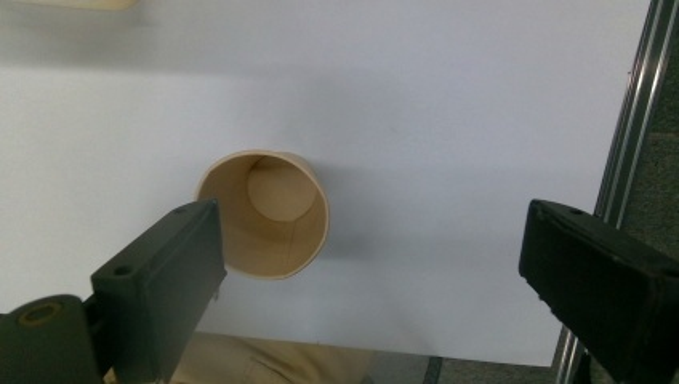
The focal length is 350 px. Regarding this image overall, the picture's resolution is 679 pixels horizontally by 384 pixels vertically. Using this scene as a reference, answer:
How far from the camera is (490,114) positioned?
26.2 cm

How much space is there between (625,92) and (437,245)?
7.15 inches

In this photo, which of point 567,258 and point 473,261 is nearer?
point 567,258

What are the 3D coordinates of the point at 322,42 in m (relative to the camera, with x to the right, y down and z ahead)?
(-0.012, -0.107, 0.249)

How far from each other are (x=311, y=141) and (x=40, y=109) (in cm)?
20.2

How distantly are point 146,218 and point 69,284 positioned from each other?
0.09 metres

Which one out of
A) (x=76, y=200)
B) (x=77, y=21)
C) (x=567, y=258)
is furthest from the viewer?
(x=76, y=200)

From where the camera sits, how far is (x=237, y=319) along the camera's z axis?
0.30 metres

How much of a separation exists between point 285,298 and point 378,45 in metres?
0.21

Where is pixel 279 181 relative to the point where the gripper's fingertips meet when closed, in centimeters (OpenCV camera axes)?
(-5.4, -1.4, 15.5)

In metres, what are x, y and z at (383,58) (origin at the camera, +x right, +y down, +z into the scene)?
(0.032, -0.097, 0.252)

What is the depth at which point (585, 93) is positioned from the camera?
0.851 feet

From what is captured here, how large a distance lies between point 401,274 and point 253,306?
128 mm

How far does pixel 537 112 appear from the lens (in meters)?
0.26

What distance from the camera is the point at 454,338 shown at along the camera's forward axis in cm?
30.7

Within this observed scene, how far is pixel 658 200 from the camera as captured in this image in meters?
1.01

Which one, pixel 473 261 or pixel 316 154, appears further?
pixel 473 261

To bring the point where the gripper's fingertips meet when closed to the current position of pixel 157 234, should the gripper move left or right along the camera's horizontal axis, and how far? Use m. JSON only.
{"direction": "left", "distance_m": 0.048}

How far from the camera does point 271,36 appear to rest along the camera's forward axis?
9.72 inches

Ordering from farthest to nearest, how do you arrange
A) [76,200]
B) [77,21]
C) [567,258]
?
[76,200]
[77,21]
[567,258]

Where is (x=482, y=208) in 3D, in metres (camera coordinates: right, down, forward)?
(0.116, 0.014, 0.279)

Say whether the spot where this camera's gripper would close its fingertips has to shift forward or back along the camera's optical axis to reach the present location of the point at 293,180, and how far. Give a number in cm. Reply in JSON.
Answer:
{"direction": "forward", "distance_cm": 15.5}

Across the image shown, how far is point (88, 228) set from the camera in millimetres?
279

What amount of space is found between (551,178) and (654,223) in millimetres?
1093

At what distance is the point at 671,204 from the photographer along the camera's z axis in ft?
3.34

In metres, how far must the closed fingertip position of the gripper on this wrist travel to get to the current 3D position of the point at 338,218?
0.17

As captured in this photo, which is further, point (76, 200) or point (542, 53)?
point (76, 200)
